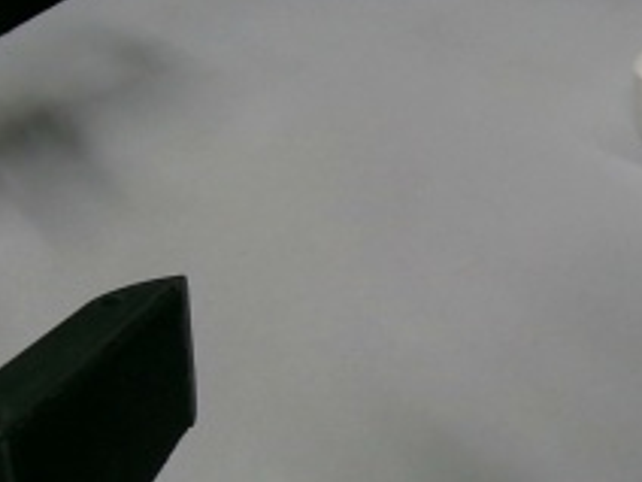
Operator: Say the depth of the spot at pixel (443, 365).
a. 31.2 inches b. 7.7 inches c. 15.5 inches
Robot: b
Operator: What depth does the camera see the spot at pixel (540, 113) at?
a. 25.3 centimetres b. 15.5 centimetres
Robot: a
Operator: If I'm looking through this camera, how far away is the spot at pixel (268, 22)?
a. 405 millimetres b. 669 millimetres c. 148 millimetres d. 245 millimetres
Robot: a
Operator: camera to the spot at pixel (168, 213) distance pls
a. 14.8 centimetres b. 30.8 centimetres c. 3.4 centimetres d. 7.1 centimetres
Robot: b
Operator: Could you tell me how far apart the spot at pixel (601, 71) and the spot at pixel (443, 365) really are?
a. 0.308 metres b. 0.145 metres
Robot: b
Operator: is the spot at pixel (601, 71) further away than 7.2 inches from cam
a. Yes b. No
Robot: a
